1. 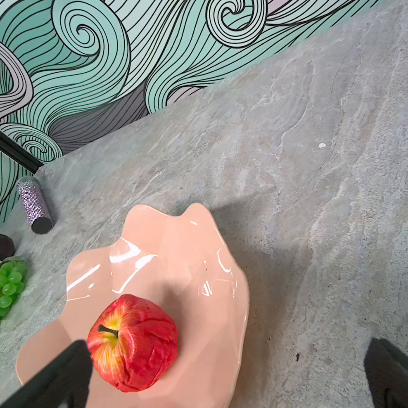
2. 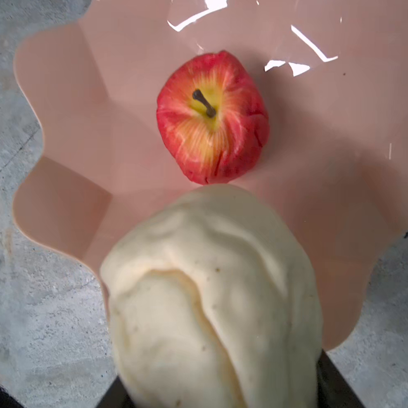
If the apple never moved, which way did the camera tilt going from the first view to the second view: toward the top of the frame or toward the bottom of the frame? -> toward the bottom of the frame
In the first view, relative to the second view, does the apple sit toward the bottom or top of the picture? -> bottom
